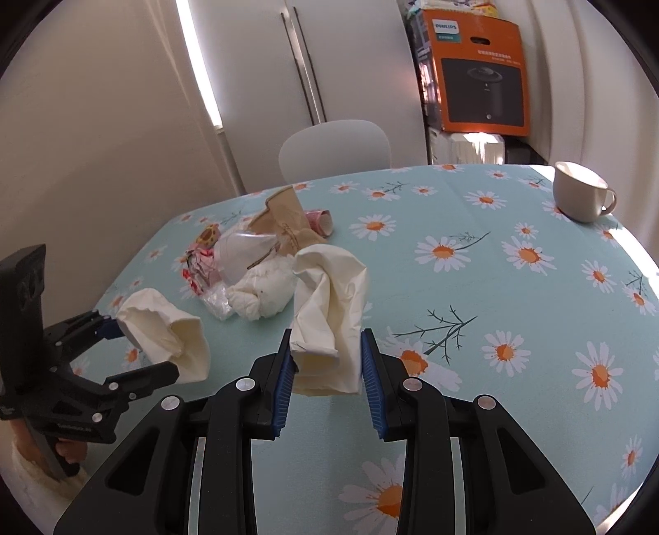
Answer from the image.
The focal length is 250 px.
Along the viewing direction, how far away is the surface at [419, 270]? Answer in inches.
around 9.5 inches

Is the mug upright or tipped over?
The mug is standing upright.

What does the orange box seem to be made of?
Printed cardboard

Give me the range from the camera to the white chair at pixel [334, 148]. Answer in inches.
around 31.7 inches

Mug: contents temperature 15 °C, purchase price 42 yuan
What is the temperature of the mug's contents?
The mug's contents are at 15 °C.

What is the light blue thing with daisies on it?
It is a tablecloth covering the table.

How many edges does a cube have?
Twelve edges

